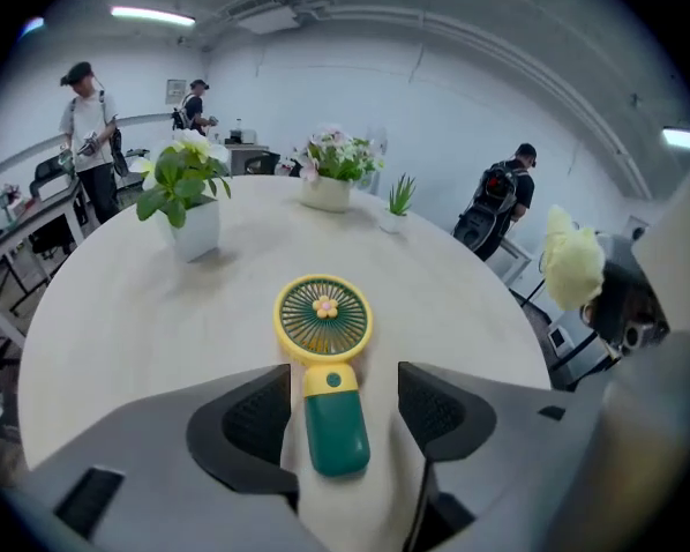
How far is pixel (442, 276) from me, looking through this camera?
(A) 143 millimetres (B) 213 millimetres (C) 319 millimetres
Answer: (C)
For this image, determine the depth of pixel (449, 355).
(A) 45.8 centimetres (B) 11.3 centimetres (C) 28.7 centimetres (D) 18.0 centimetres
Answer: (D)
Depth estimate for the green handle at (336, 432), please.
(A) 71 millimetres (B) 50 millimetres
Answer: (A)
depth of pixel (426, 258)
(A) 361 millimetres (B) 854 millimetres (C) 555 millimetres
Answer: (A)
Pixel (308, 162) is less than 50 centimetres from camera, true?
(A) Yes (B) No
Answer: (A)
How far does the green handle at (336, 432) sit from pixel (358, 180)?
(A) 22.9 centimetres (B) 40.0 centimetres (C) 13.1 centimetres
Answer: (B)
